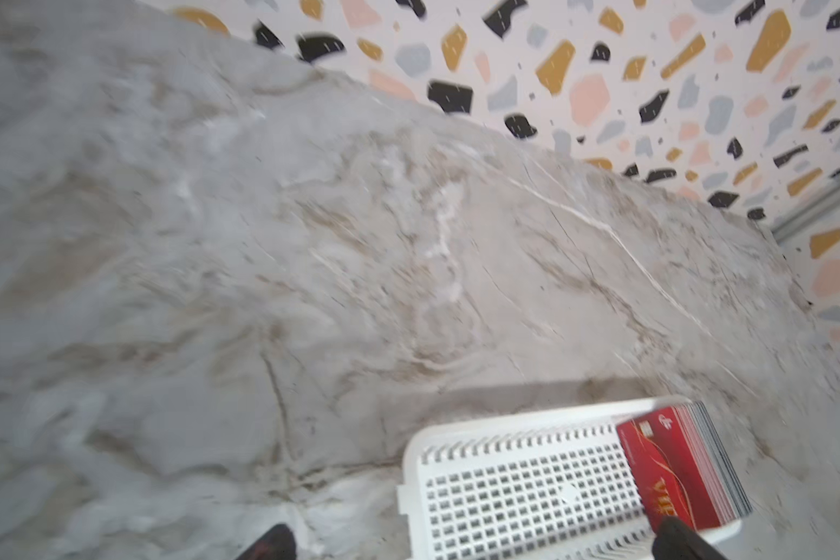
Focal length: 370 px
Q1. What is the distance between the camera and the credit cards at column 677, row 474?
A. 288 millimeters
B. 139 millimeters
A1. A

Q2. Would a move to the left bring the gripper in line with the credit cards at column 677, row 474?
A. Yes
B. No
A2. B

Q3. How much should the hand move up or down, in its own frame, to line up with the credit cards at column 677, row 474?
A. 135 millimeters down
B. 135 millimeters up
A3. A

